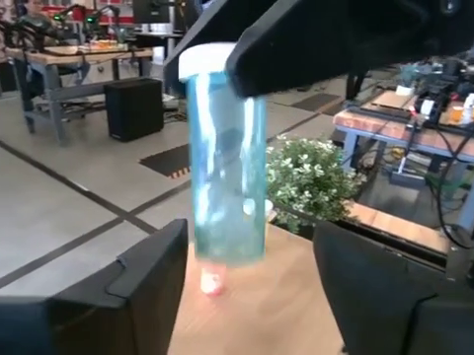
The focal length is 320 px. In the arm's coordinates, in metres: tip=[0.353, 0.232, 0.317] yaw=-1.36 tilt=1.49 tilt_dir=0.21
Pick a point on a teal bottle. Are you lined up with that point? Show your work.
Teal bottle: at (226, 162)
Where the gripper would land if it went straight down: (257, 235)
Offset right in the picture: about -0.011 m
Offset up in the picture: about -0.001 m
Picture right, in the arm's axes = (cos(yaw), sin(yaw)) = (cos(-1.36), sin(-1.36)) = (0.209, -0.978)
Picture up, in the arm's axes = (-sin(yaw), cos(yaw)) = (0.978, 0.209)
Move = offset right * picture right + offset up * picture up = -0.011 * (0.209, -0.978) + (-0.001) * (0.978, 0.209) = (-0.003, 0.011) m
Goal = tip + move = (0.353, 0.232) + (-0.003, 0.011) = (0.350, 0.243) m
Length of the move = sqrt((-0.003)^2 + 0.011^2) = 0.011 m
Lined up (within 0.02 m)? 0.011 < 0.02, so yes
